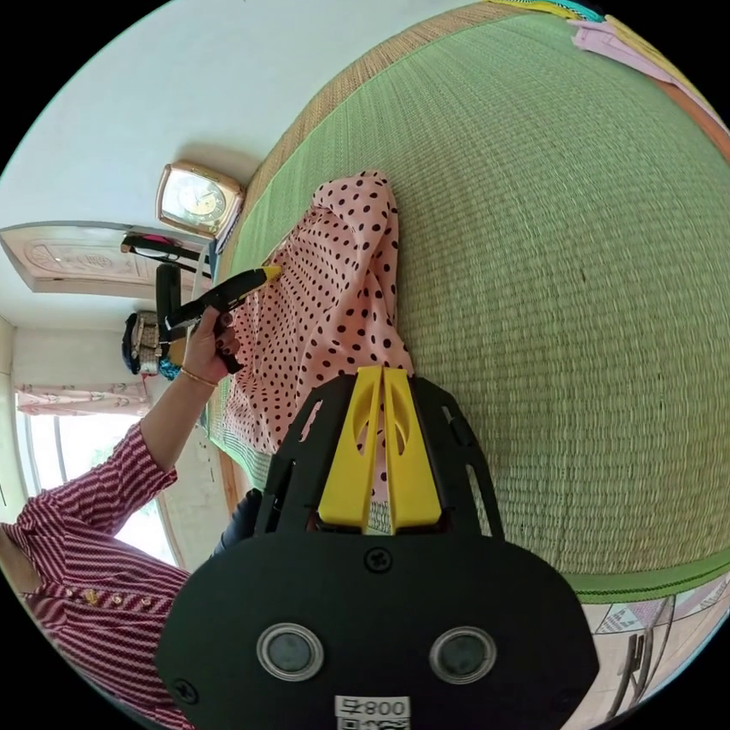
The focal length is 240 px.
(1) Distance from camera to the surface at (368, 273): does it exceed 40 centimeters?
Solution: Nope.
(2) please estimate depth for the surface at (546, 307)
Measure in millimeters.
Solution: Around 123 millimeters.
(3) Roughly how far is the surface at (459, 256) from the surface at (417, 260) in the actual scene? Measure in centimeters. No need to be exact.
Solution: Around 4 centimeters.
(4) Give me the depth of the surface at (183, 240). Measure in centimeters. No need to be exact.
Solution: Around 101 centimeters.
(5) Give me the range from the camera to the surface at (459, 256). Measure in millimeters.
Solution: Around 171 millimeters.
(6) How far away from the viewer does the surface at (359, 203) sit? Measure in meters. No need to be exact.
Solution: Around 0.20 meters.
